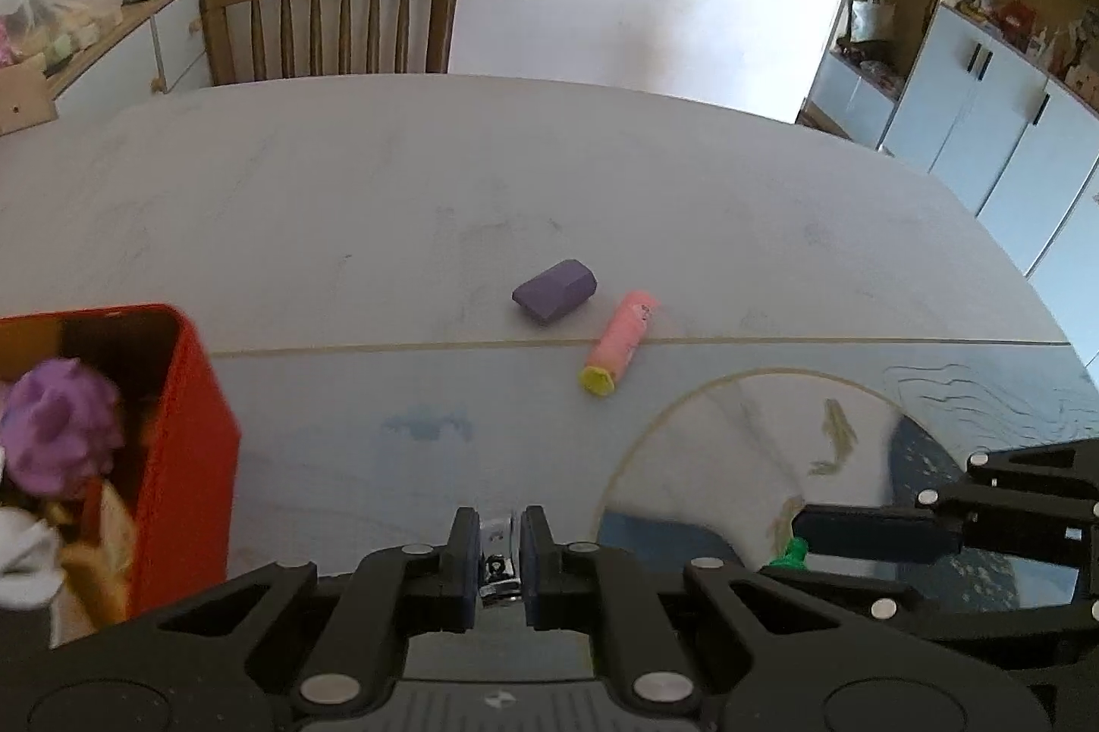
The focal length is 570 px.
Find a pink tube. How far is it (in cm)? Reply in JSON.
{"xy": [610, 355], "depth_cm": 23.9}
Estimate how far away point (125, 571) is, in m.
0.14
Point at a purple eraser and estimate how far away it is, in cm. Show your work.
Location: (560, 289)
Edge pixels: (544, 272), (568, 313)
Size in pixels = √((568 - 544)² + (313 - 272)²) = 48 px
Actual size ≈ 2.3 cm
Distance from the camera = focal length · actual size / size in pixels = 570 · 2.3 / 48 = 27.3 cm
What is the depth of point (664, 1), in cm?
91.0
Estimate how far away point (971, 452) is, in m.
0.24
